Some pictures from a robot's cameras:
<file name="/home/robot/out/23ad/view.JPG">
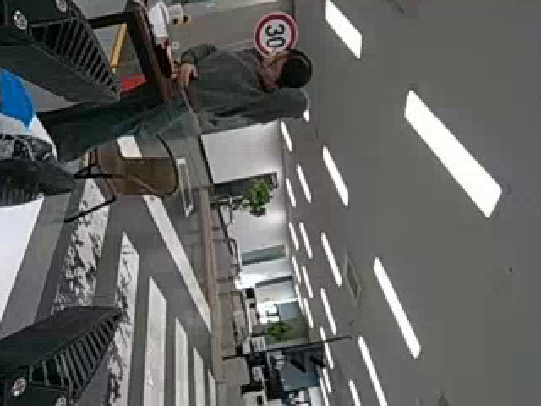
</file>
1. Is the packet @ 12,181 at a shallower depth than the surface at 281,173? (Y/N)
Y
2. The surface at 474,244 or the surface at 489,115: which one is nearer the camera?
The surface at 489,115
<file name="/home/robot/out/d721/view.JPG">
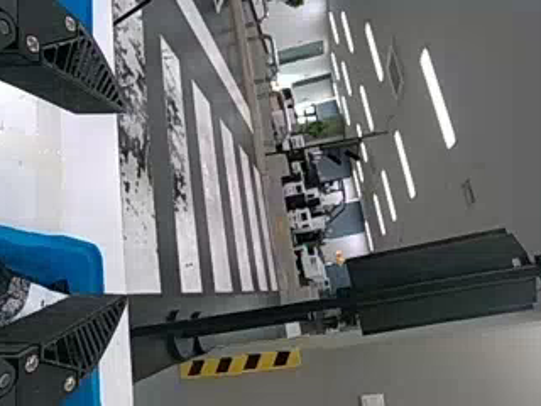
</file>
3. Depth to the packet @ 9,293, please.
36 cm
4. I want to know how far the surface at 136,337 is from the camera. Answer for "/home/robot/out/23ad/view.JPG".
311 cm
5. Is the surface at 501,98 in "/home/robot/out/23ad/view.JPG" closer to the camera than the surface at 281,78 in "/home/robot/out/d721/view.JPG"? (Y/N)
Y
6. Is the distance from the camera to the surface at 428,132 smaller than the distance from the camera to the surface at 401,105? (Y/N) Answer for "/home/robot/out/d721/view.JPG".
Y
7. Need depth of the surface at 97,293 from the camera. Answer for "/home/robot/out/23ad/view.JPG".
255 cm
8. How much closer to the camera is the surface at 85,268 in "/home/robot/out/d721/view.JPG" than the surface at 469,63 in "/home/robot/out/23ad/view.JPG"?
201 cm
